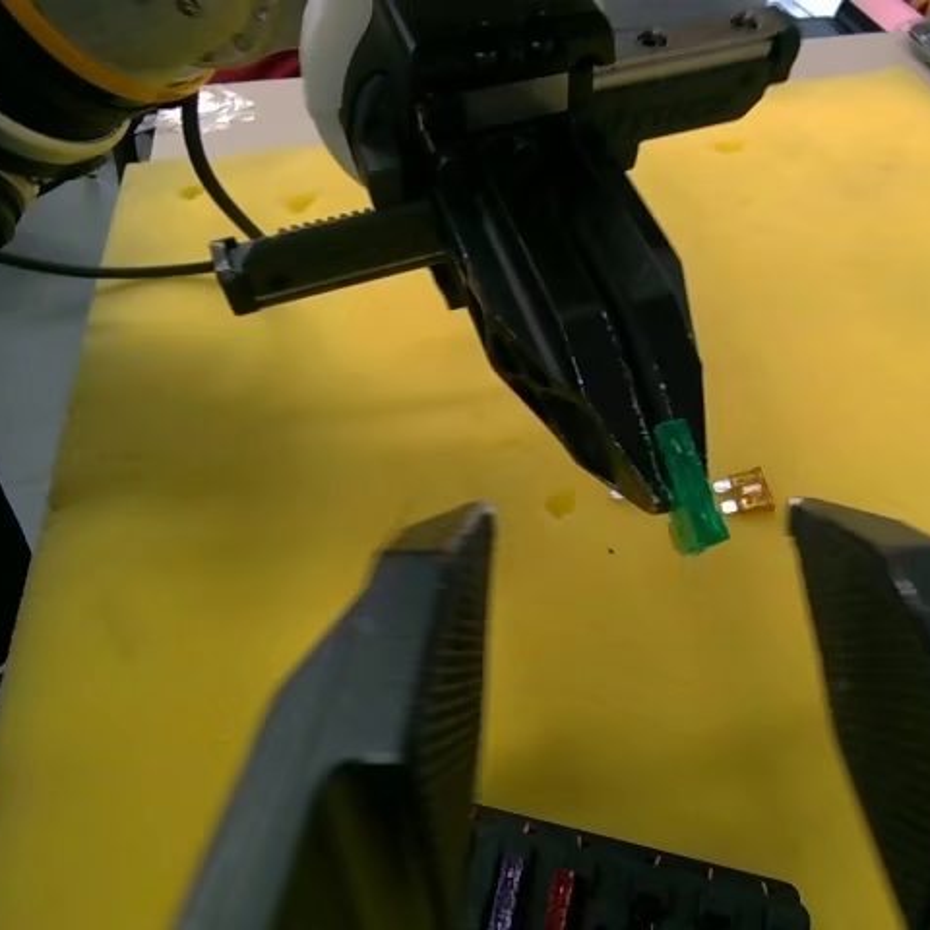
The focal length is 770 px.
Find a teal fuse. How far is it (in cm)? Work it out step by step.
Location: (698, 527)
Endpoints: (660, 424), (706, 550)
Apparent span = √((706 - 660)² + (550 - 424)²) = 134 px
Real span ≈ 2.2 cm
Distance = focal length × real span / apparent span = 770 × 2.2 / 134 = 12.6 cm
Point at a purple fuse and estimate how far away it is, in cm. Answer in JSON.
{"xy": [512, 882], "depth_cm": 17.9}
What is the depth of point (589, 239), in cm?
13.0
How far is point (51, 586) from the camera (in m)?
0.255
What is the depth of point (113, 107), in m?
0.218
